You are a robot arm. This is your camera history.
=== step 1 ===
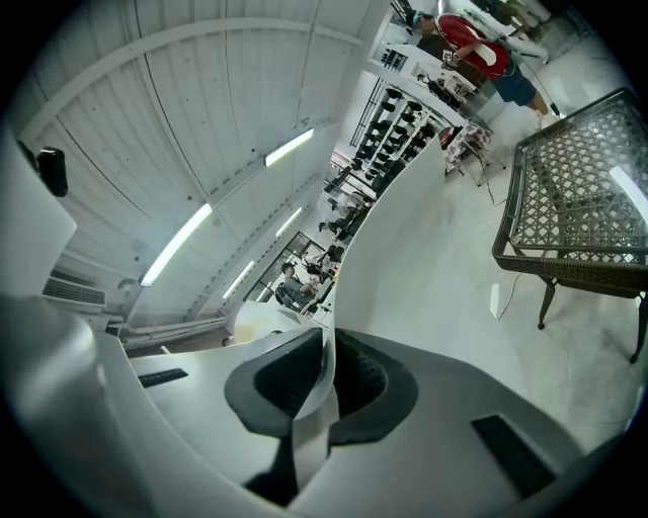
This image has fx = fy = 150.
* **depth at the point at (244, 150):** 1.9 metres.
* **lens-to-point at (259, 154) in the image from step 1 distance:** 2.2 metres.
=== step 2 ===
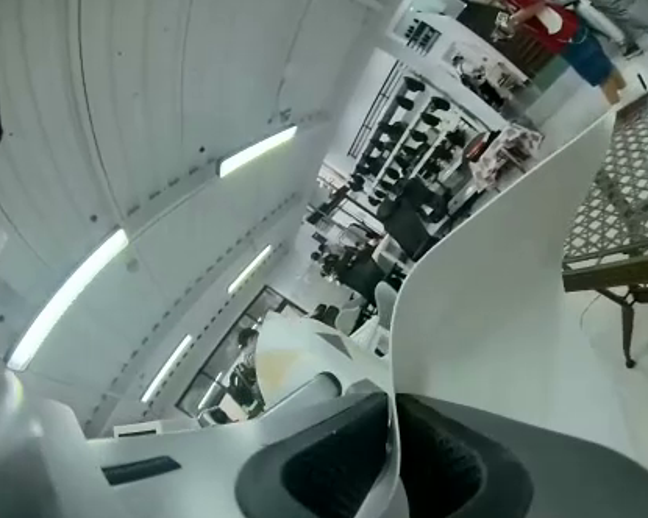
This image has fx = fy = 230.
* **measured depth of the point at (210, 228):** 3.4 metres.
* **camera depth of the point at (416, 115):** 2.8 metres.
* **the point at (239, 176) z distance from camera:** 3.2 metres.
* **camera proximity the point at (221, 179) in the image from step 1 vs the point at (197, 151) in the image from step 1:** The point at (197, 151) in the image from step 1.
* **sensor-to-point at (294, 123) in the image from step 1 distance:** 2.3 metres.
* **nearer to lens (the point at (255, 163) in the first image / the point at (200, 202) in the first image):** The point at (200, 202) in the first image.
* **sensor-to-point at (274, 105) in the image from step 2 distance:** 2.8 metres.
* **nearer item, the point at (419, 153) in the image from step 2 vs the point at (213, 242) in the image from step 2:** The point at (419, 153) in the image from step 2.
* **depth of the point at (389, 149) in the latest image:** 3.3 metres.
